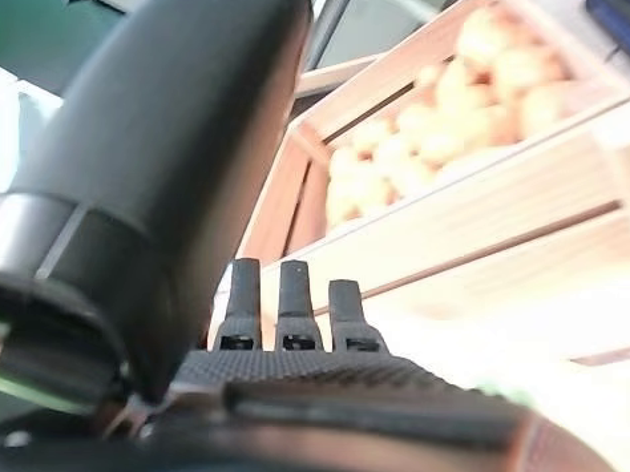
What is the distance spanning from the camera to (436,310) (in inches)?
15.71

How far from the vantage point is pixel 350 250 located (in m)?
0.37

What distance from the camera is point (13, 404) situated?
47 millimetres

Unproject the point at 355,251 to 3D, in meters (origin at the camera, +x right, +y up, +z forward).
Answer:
(0.035, -0.015, 0.366)

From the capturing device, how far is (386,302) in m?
0.40

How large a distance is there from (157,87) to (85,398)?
4.5cm

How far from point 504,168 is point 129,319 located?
0.30 meters

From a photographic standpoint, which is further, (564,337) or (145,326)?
(564,337)

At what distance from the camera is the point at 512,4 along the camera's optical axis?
50.0 centimetres

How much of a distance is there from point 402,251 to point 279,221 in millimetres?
205

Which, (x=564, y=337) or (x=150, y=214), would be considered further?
(x=564, y=337)

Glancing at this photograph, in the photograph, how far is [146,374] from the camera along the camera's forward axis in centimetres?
5.3

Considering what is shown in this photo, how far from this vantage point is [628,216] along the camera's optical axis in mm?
305

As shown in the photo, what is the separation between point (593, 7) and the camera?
56.1cm

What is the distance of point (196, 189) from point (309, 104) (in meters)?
0.71

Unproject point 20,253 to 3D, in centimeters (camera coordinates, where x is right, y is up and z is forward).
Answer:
(-3.5, -0.2, 4.3)

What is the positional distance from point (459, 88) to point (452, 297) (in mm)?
268

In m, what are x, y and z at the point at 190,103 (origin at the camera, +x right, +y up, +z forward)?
(-0.019, 0.020, 0.058)

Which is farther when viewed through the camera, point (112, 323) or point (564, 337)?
point (564, 337)

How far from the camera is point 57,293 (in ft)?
0.14
